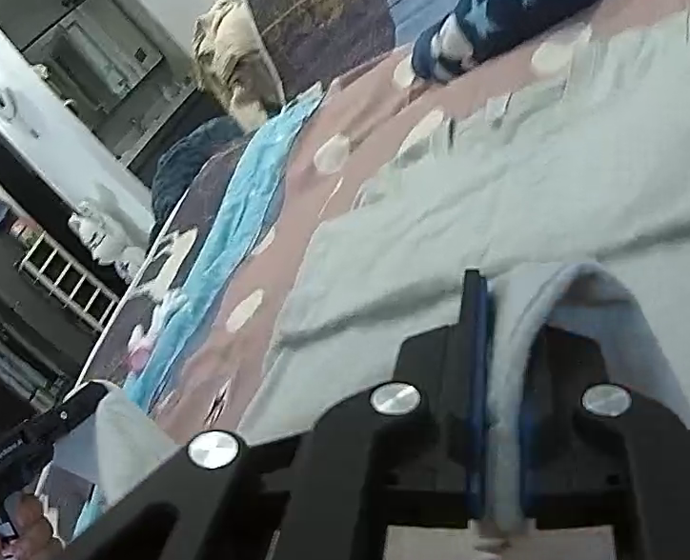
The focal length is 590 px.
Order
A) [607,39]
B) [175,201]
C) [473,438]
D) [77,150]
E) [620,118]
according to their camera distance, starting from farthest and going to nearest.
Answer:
[77,150], [175,201], [607,39], [620,118], [473,438]

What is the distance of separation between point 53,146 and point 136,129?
0.732m

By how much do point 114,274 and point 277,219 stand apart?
397.5 centimetres

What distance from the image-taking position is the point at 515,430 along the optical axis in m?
0.088

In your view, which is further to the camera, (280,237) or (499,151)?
(280,237)

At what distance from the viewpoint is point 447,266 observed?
1.367ft

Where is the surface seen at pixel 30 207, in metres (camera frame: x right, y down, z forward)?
(-2.501, -0.394, 4.131)

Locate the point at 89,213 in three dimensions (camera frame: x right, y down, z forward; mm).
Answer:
(-1596, -311, 3375)

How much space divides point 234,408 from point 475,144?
36.1 cm

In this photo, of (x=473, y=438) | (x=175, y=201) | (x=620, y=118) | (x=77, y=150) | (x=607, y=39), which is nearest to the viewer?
(x=473, y=438)

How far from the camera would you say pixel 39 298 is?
437.3 centimetres

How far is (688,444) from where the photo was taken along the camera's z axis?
2.78 inches

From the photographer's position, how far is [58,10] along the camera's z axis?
3653 millimetres

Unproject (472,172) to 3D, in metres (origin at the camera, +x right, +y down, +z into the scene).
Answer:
(0.106, -0.090, 0.477)

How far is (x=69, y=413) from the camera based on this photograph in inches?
15.52

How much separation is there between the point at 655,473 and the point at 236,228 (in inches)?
39.55

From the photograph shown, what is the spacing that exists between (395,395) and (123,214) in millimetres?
3605

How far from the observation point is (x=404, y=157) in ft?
2.025

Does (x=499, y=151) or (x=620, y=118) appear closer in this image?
(x=620, y=118)

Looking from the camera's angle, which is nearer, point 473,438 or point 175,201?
point 473,438

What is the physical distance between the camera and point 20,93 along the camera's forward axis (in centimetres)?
305.3

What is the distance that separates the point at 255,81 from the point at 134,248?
2147 millimetres

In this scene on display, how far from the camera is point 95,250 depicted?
3.444m
